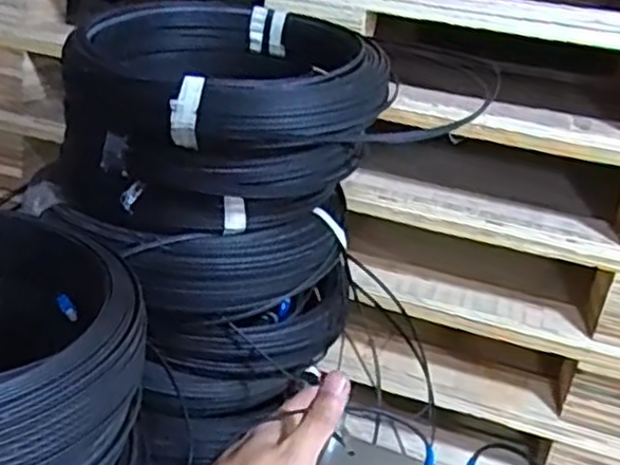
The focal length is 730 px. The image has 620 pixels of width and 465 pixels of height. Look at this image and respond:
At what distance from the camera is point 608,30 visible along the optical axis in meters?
0.80

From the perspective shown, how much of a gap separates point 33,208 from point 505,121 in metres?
0.53

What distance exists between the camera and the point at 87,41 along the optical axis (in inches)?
26.38

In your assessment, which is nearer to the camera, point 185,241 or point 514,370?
point 185,241

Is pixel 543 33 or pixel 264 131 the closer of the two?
pixel 264 131

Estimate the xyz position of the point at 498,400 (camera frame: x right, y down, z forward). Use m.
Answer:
(0.248, 0.223, 0.994)

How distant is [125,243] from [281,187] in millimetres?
149

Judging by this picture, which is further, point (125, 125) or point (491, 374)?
point (491, 374)

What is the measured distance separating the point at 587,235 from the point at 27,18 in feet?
2.52

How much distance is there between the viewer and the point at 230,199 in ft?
2.13

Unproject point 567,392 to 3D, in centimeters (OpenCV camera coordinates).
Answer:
(32.1, 20.1, 94.5)

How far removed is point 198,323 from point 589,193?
27.75 inches

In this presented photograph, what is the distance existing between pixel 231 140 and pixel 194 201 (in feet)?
0.21

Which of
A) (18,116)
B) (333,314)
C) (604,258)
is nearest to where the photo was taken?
(333,314)

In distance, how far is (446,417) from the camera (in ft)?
3.31

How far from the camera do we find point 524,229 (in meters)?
0.88

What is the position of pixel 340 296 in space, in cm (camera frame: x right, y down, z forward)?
(3.1, 6.6, 76.2)

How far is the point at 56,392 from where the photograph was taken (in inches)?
15.93

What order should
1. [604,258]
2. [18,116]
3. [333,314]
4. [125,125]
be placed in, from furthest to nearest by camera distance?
1. [18,116]
2. [604,258]
3. [333,314]
4. [125,125]

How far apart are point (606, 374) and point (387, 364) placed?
265 mm

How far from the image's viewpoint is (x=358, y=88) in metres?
0.67

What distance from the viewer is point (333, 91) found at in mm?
647

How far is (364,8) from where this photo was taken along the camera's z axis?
2.800ft
